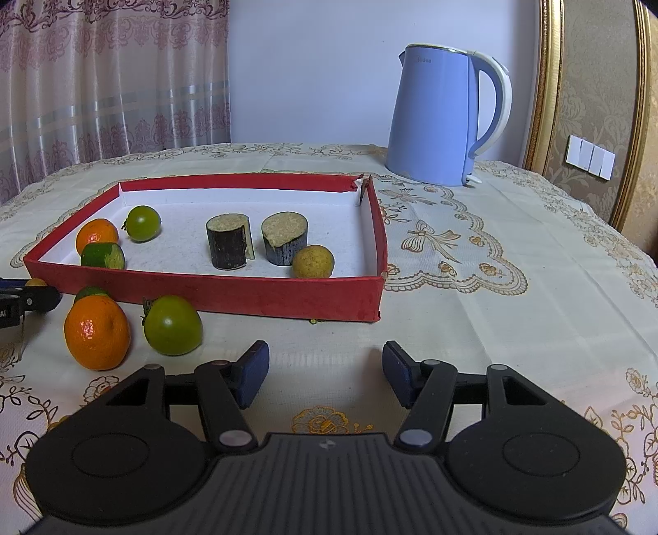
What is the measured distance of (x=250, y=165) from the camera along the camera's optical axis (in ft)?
1.58

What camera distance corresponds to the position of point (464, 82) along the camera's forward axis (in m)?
0.37

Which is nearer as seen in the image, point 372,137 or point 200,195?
point 200,195

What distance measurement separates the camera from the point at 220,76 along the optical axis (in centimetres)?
112.3

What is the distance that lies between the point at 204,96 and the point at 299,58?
0.46 m

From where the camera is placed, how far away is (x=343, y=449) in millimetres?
53

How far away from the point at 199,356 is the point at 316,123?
1.16m

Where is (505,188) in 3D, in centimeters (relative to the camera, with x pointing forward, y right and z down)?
(48.1, 32.8, -15.7)

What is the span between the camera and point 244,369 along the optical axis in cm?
9.5

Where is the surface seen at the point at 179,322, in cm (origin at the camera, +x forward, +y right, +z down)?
(15.2, -7.9, 2.6)

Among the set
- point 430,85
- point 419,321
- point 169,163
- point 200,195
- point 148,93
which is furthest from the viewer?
point 148,93

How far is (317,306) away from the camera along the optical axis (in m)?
0.18

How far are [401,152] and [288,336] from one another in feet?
1.29

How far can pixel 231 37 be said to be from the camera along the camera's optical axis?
1.02 meters

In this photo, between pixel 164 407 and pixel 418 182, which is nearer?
pixel 164 407

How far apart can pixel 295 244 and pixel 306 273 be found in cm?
3.0

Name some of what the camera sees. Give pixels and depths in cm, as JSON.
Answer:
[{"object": "loose orange", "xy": [96, 331], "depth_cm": 12.9}]

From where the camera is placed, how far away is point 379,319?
192 mm
